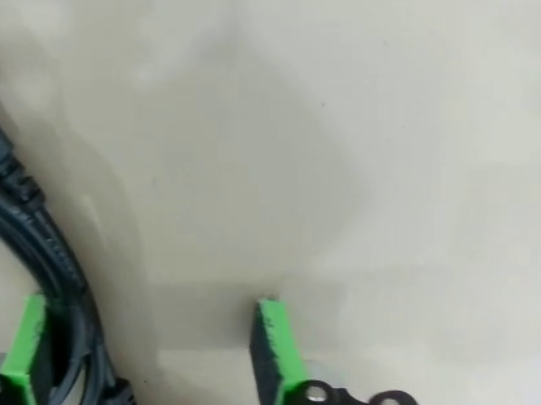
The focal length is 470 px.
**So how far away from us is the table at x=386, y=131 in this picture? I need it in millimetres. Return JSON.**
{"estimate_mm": 141}

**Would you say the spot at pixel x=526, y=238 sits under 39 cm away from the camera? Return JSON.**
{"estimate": true}

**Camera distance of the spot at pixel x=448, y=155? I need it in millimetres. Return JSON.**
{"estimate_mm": 150}

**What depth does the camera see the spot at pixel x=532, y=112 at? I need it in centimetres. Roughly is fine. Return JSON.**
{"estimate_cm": 15}

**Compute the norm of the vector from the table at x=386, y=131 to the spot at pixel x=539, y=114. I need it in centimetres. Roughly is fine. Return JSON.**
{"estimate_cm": 7}

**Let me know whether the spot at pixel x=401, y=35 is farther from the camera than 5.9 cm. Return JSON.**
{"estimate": true}

